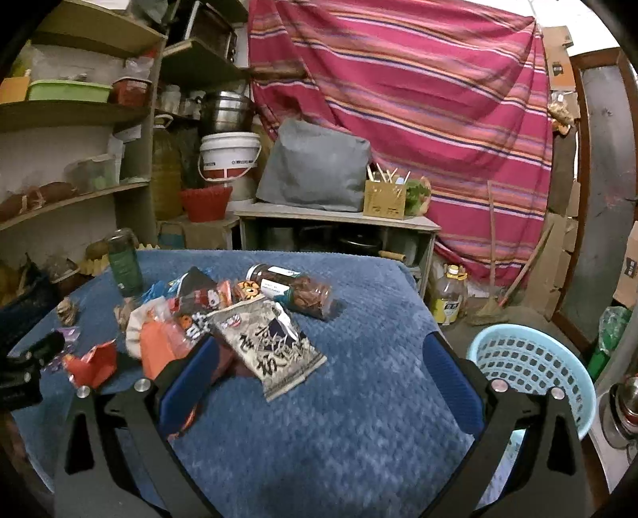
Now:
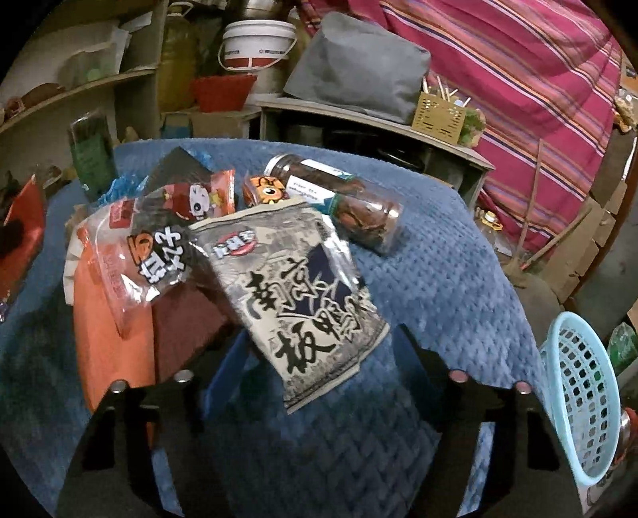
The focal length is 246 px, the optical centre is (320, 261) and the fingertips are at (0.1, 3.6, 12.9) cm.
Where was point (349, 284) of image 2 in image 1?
[294, 337]
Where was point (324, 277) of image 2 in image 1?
[279, 334]
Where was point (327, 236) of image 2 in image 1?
[279, 314]
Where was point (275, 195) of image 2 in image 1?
[254, 292]
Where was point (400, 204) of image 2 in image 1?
[330, 286]
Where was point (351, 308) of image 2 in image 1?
[295, 347]
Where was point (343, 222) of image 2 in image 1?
[297, 303]
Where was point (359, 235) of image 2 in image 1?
[307, 310]
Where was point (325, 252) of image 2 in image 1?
[278, 322]
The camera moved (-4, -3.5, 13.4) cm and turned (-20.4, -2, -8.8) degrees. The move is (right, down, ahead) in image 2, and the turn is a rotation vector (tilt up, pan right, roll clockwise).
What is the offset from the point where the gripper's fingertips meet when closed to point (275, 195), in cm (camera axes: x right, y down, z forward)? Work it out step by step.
Same point in image 1: (254, 292)
Lens distortion: small
Corrected for the turn = (254, 292) rotated by (20.4, 2, 8.8) degrees = (264, 194)
Parallax in x = 264 - 275 = -11 px
Pixels from centre = 264 - 320 = -56 px
Depth = (focal length · move right - pixels from centre · move ahead) / parallax = (246 · (-4) - (-56) · 13.4) / (-11) = (-984 - (-750.4)) / (-11) = -233.6 / (-11) = 21.2 cm
Right of the camera ≈ -4.0 cm
Down from the camera ≈ -6.0 cm
Offset = (right, down, depth) - fingertips = (-4.0, -6.0, 21.2) - (0.1, 3.6, 12.9) = (-4.1, -9.6, 8.3) cm
Would the fingertips close on that exact spot? no
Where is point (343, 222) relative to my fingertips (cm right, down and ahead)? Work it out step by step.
Same point in image 1: (297, 303)
Lens distortion: small
Corrected for the turn = (297, 303) rotated by (20.4, 2, 8.8) degrees = (306, 211)
Parallax in x = 306 - 343 = -37 px
Pixels from centre = 306 - 320 = -14 px
Depth = (focal length · move right - pixels from centre · move ahead) / parallax = (246 · (-4) - (-14) · 13.4) / (-37) = (-984 - (-187.6)) / (-37) = -796.4 / (-37) = 21.5 cm
Right of the camera = (x - centre x) · depth / focal length = (343 - 320) · 21.5 / 246 = 2.0 cm
Down from the camera = (y - centre y) · depth / focal length = (222 - 261) · 21.5 / 246 = -3.4 cm
Offset = (right, down, depth) - fingertips = (2.0, -3.4, 21.5) - (0.1, 3.6, 12.9) = (1.9, -7.0, 8.6) cm
Would the fingertips close on that exact spot? no
